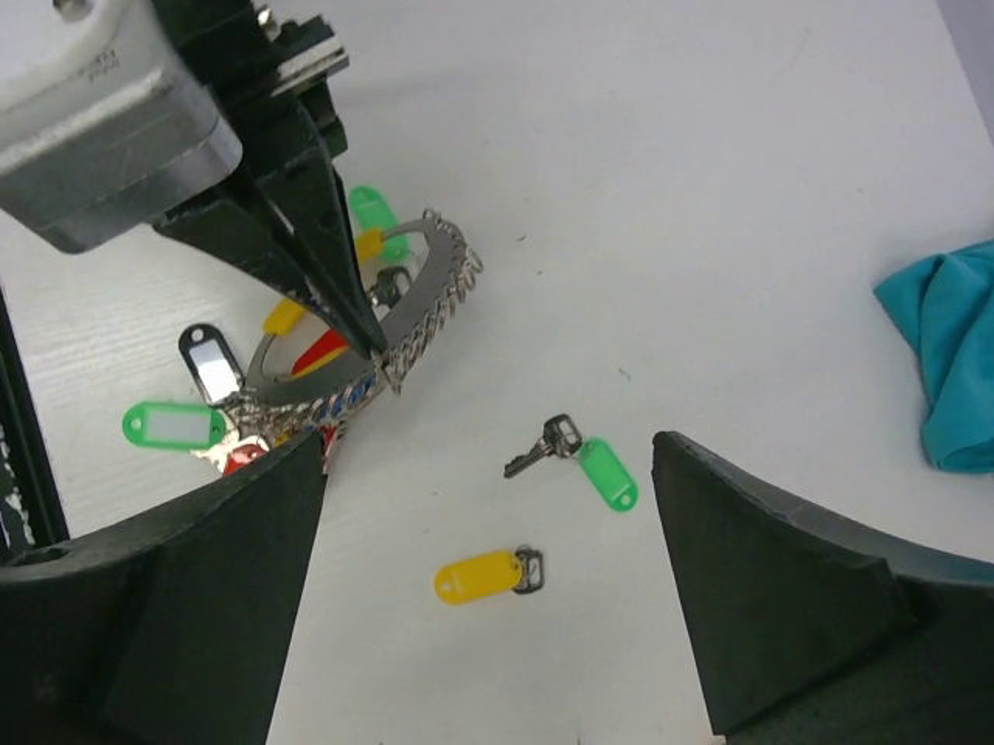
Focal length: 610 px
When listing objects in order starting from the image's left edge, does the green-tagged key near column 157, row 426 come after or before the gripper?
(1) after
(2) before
(2)
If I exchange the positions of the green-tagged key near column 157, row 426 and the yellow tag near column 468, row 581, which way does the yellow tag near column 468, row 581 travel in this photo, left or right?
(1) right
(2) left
(2)
